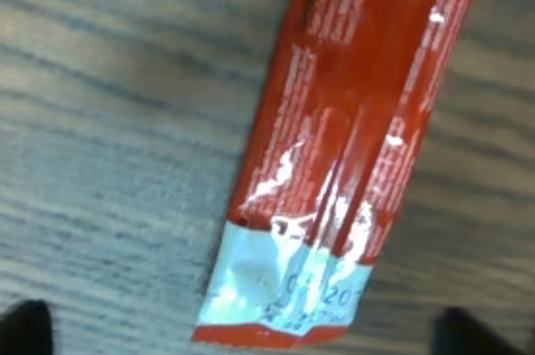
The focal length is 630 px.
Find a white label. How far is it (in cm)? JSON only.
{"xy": [284, 286], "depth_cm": 12.5}
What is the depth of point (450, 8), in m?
0.10
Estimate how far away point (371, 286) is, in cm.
13.6
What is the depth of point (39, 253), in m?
0.14
